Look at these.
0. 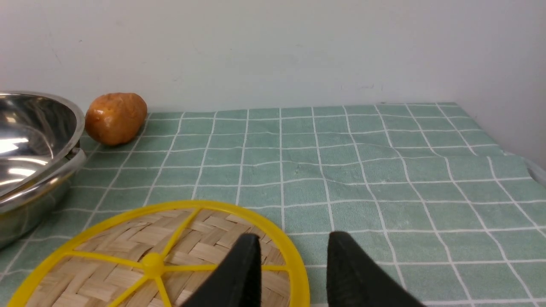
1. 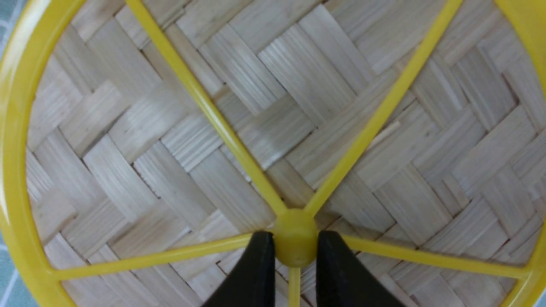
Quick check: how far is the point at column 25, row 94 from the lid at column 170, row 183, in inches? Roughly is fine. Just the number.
2
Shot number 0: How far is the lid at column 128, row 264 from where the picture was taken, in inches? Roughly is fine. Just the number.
12
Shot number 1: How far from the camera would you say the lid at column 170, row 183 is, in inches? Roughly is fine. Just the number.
5
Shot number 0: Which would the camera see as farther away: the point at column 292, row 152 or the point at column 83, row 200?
point at column 292, row 152
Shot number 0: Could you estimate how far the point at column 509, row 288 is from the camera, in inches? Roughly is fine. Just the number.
12
